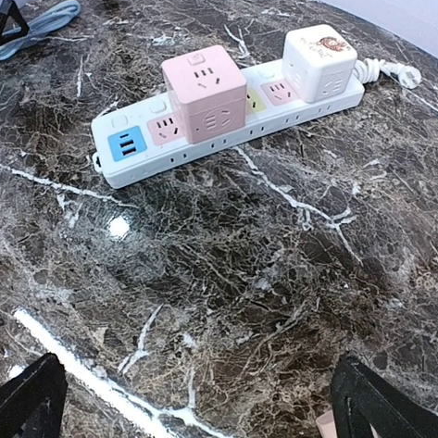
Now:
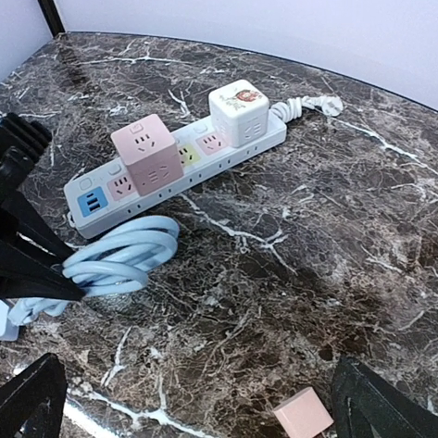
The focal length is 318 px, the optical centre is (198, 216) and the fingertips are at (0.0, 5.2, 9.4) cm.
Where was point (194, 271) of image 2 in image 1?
[246, 245]
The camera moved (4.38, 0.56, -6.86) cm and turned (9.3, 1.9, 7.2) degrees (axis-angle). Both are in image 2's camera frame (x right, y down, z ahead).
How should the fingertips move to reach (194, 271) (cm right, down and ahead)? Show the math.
Same point in image 1: (246, 245)
Lens distortion: small
Without the rotation = (246, 245) rotated by (-9.3, -1.9, -7.2) degrees = (243, 292)
Disparity in x = 243 − 194 = 49 px
Pixels from centre = 243 − 198 = 45 px
Depth = (focal length × move right − pixels from centre × move ahead) / disparity = (318 × 4.38 − 45 × (-6.86)) / 49 = (1392.84 − (-308.7)) / 49 = 1701.54 / 49 = 34.7 cm
Right of the camera = (x − centre x) × depth / focal length = (194 − 198) × 34.7 / 318 = -0.4 cm
Down from the camera = (y − centre y) × depth / focal length = (271 − 216) × 34.7 / 318 = 6.0 cm
From the fingertips = (right, down, depth) − fingertips = (-0.4, 6.0, 34.7) − (0.0, 5.2, 9.4) = (-0.4, 0.8, 25.3) cm
Would closing now pinch that exact spot? no
